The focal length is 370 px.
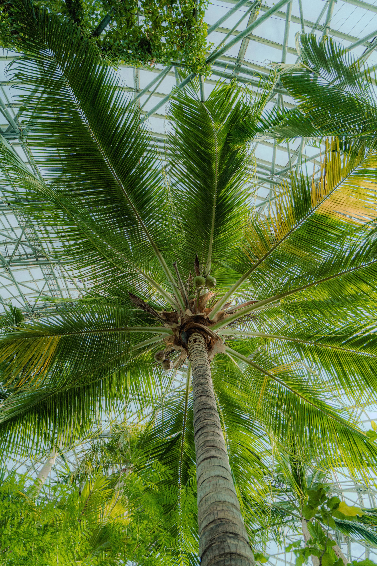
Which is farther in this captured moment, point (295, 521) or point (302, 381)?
point (295, 521)

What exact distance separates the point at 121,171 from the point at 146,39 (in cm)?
188

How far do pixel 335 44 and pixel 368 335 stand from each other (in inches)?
116

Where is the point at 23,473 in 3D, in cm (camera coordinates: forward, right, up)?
(280, -125, -145)

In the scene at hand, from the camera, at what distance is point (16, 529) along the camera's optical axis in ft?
6.81

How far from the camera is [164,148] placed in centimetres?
414

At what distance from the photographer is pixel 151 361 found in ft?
14.3

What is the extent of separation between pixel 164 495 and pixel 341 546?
17807mm

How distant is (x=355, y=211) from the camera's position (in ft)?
10.9

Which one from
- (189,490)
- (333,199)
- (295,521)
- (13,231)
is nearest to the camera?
(189,490)

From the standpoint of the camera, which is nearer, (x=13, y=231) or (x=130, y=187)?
(x=130, y=187)

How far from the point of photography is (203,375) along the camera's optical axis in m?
2.84

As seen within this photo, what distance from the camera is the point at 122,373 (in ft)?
12.9

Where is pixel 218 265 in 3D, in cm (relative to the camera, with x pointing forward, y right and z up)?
(429, 35, 20)

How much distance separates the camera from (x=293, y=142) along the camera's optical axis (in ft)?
13.5

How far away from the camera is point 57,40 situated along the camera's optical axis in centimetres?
306

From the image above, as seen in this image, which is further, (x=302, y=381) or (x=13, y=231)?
(x=13, y=231)

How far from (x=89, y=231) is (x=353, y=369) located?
2.78m

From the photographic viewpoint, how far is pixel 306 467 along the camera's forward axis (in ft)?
22.6

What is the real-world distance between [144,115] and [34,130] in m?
8.88

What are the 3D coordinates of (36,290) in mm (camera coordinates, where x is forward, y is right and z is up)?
(18312, -7513, -385)

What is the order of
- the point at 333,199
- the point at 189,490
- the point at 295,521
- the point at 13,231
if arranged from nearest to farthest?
1. the point at 189,490
2. the point at 333,199
3. the point at 295,521
4. the point at 13,231

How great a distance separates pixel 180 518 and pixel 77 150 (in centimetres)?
299
